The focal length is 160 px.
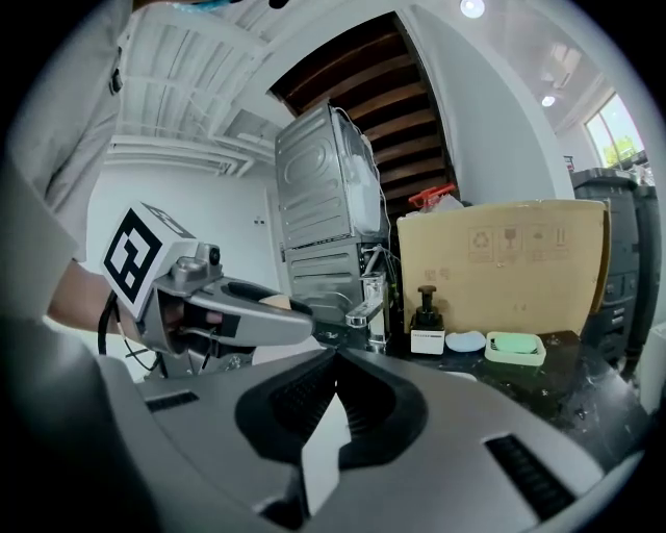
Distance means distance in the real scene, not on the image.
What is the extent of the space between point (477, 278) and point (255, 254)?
8.174 feet

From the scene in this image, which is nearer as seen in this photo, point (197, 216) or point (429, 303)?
point (429, 303)

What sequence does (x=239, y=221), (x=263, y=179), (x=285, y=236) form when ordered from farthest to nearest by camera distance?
1. (x=263, y=179)
2. (x=239, y=221)
3. (x=285, y=236)

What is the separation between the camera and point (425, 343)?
0.871 feet

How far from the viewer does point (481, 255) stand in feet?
0.786

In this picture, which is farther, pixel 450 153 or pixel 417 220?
pixel 450 153

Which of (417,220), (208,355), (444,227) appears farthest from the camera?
(417,220)

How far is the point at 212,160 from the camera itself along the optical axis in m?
1.499

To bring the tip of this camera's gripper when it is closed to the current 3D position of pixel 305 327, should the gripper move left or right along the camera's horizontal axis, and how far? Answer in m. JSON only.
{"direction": "left", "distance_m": 0.019}

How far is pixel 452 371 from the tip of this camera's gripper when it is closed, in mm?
275

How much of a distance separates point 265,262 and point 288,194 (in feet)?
5.700

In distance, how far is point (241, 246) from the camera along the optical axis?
2.038 metres

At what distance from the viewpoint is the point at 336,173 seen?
689mm

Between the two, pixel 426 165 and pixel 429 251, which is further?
pixel 426 165

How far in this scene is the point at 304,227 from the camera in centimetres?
84.5

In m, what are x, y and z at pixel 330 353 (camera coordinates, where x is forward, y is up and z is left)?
(0.098, -0.057, 0.004)

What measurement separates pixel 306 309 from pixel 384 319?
24.4 centimetres

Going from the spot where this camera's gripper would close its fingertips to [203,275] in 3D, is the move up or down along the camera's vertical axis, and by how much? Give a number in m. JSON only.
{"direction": "up", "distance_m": 0.048}

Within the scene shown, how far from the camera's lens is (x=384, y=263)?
2.981ft

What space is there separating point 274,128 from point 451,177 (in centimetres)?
231.2

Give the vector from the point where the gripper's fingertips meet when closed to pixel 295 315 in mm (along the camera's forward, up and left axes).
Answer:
(19, 14, 28)

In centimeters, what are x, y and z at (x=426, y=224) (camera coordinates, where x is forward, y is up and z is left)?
(29.2, 9.4, -18.6)

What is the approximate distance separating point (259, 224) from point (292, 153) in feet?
5.769

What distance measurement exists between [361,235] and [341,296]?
31.2 cm

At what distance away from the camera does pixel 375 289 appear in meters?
0.347

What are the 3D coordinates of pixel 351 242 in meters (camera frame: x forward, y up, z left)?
(0.708, 0.127, -0.068)

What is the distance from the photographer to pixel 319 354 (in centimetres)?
9.6
